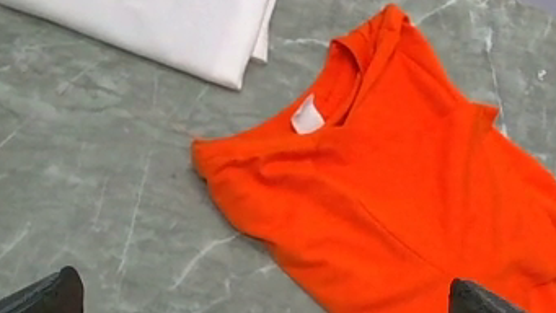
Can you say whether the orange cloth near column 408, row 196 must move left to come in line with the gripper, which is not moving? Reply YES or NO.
YES
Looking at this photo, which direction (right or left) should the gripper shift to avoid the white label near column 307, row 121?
left
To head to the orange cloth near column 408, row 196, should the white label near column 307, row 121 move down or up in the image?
down
